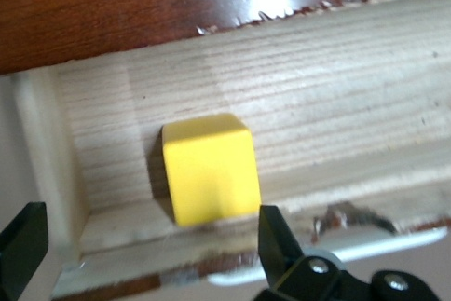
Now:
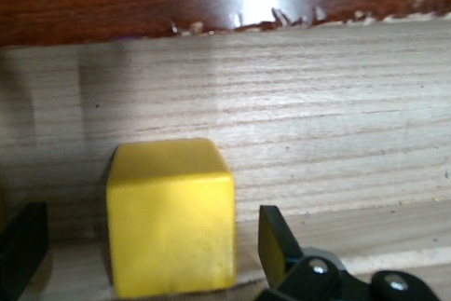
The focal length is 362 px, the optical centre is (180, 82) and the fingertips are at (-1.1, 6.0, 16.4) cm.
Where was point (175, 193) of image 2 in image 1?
[212, 146]
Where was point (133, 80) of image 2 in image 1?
[169, 75]
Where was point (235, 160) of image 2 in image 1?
[253, 127]
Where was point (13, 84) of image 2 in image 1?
[82, 88]
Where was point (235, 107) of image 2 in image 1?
[247, 86]
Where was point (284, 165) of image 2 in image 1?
[291, 127]
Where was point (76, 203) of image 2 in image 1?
[137, 172]
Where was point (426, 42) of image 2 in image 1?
[390, 18]
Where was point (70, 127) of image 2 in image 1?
[126, 115]
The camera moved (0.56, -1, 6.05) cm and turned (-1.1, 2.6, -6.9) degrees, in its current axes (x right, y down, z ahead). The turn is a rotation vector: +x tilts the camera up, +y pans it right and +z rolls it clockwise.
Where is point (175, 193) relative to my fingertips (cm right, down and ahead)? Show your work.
Same point in image 1: (212, 146)
Lens distortion: small
Without the rotation = (212, 146) rotated by (1.1, -2.6, 6.9) degrees = (188, 141)
Parallax in y = 141 - 193 = -52 px
Pixels from centre = 141 - 82 = 59 px
Depth = (focal length · move down - pixels from centre · move ahead) / parallax = (362 · (-1) - 59 · 6.05) / (-52) = (-362 - 356.95) / (-52) = -718.95 / (-52) = 13.8 cm
Right of the camera = (x - centre x) · depth / focal length = (175 - 180) · 13.8 / 362 = -0.2 cm
Down from the camera = (y - centre y) · depth / focal length = (193 - 82) · 13.8 / 362 = 4.2 cm
Offset = (right, down, depth) - fingertips = (-0.2, 4.2, 13.8) - (-1.1, 6.0, 16.4) = (0.9, -1.8, -2.6) cm
Between the fingers? no
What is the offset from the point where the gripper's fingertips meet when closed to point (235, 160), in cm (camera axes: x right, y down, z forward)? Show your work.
Same point in image 1: (253, 127)
Lens distortion: small
Without the rotation = (253, 127) rotated by (1.1, -2.6, 6.9) degrees = (230, 127)
Parallax in y = 127 - 160 = -33 px
Pixels from centre = 127 - 82 = 45 px
Depth = (focal length · move down - pixels from centre · move ahead) / parallax = (362 · (-1) - 45 · 6.05) / (-33) = (-362 - 272.25) / (-33) = -634.25 / (-33) = 19.2 cm
Right of the camera = (x - centre x) · depth / focal length = (235 - 180) · 19.2 / 362 = 2.9 cm
Down from the camera = (y - centre y) · depth / focal length = (160 - 82) · 19.2 / 362 = 4.1 cm
Offset = (right, down, depth) - fingertips = (2.9, 4.1, 19.2) - (-1.1, 6.0, 16.4) = (4.0, -1.9, 2.8) cm
Between the fingers? no
